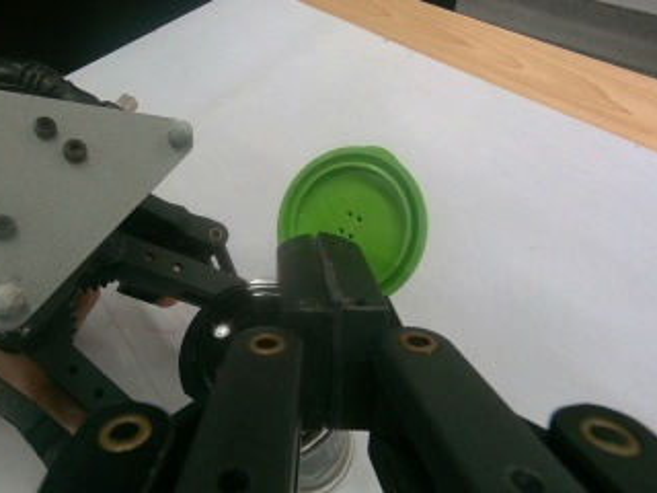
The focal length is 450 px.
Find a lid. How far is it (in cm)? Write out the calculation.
Position in the image: (356, 200)
Edge pixels: (296, 177), (423, 241)
Size in pixels = √((423 - 296)² + (241 - 177)²) = 142 px
Real size ≈ 3.6 cm
Depth = focal length · real size / size in pixels = 450 · 3.6 / 142 = 11.4 cm
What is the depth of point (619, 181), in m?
0.246
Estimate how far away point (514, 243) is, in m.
0.233
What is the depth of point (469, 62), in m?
0.362
